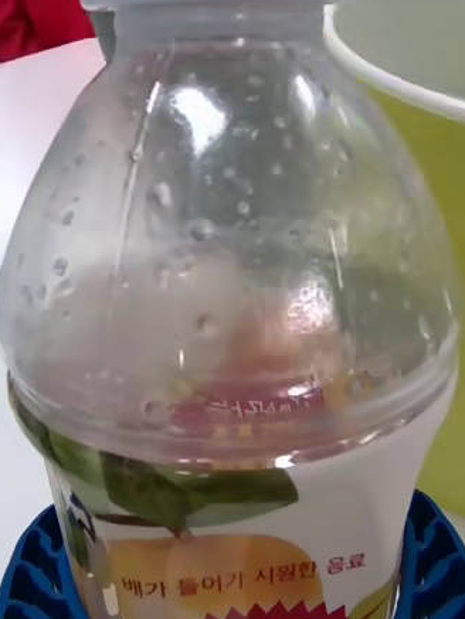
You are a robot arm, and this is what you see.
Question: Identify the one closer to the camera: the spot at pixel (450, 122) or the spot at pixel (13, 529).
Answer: Of the two, the spot at pixel (450, 122) and the spot at pixel (13, 529), the one nearest the camera is the spot at pixel (450, 122).

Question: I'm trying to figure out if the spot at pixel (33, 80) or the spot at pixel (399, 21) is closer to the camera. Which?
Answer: Checking the spot at pixel (33, 80) against the spot at pixel (399, 21), the one with less depth is the spot at pixel (399, 21).

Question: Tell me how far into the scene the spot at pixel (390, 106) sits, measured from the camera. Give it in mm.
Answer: From the viewpoint of this photo, the spot at pixel (390, 106) is 153mm away.

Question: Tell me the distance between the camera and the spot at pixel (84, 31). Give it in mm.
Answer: From the lens, the spot at pixel (84, 31) is about 1002mm away.

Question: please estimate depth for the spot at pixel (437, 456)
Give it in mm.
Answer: The camera is separated from the spot at pixel (437, 456) by 270mm.

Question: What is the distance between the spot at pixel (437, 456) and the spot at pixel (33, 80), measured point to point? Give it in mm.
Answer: Between the spot at pixel (437, 456) and the spot at pixel (33, 80), the distance is 796mm.

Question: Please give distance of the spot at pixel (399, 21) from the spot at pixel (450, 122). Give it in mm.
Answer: Going straight from the spot at pixel (399, 21) to the spot at pixel (450, 122) covers 139mm.

